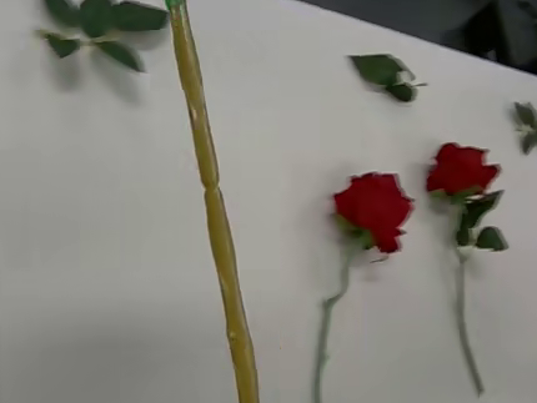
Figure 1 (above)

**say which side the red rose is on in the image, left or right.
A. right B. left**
A

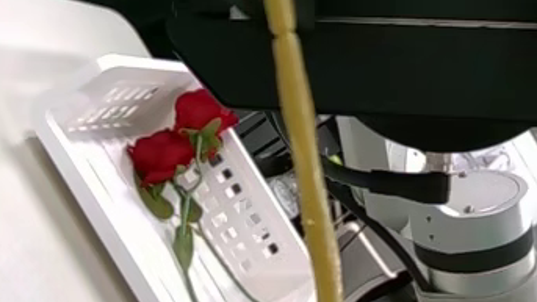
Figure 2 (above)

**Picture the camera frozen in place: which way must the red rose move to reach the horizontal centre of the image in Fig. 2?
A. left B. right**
B

